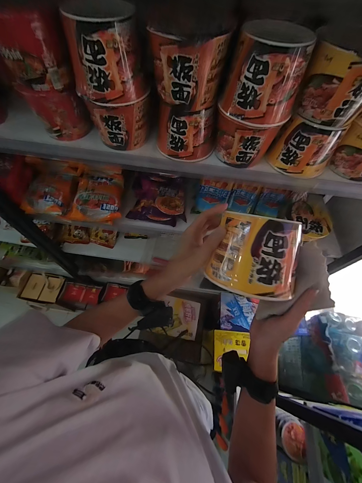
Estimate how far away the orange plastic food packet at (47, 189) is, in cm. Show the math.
Endpoints: (21, 207), (81, 166)
Physical span ~ 25.4 cm
Span in the image = sqrt((81 - 21)**2 + (207 - 166)**2) = 73 px
Focal length ~ 200 px
Distance from the camera = focal length * physical span / span in the image = 200 * 25.4 / 73 = 69.6 cm
